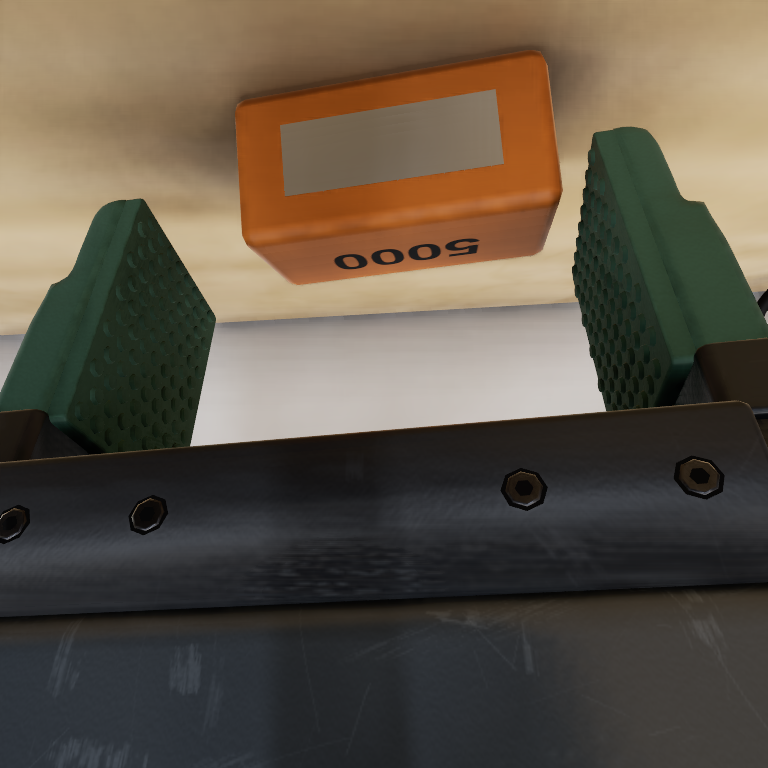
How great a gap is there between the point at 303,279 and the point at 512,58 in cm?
6.1

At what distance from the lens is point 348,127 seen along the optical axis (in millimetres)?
108

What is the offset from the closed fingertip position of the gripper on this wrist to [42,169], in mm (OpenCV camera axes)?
(-76, -18, 7)

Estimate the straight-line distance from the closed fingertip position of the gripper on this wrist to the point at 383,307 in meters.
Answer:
0.162

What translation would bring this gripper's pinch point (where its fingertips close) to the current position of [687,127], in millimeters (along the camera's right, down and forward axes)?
(74, -30, 12)

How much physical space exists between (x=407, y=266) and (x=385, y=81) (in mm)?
37

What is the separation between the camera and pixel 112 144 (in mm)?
127

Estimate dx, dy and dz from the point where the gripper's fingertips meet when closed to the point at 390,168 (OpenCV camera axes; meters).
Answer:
(0.003, -0.008, -0.021)

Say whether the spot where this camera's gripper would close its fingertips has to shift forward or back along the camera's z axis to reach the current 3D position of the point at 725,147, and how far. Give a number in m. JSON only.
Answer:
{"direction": "forward", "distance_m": 0.024}

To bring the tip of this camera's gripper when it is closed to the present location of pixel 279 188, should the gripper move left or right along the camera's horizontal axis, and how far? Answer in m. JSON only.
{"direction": "left", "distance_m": 0.017}

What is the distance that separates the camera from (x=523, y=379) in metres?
0.309

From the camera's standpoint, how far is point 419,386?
30.3cm

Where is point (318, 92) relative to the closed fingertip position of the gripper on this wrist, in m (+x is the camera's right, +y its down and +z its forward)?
(-0.010, -0.023, -0.017)

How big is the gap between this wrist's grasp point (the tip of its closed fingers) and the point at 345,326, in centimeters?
17.7

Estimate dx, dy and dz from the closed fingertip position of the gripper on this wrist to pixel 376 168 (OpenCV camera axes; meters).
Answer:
(0.001, -0.008, -0.021)

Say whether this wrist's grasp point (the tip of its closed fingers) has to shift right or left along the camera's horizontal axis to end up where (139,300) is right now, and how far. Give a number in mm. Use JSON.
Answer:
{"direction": "left", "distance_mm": 45}

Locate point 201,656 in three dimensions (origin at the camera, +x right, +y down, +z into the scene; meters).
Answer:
(-0.018, 0.027, 0.058)

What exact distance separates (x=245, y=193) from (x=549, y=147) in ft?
0.184

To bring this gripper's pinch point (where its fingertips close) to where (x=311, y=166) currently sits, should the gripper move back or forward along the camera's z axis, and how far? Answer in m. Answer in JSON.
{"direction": "back", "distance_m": 0.019}

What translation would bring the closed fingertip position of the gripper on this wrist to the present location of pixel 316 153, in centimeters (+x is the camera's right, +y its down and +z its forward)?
(-1.0, -1.1, -1.9)
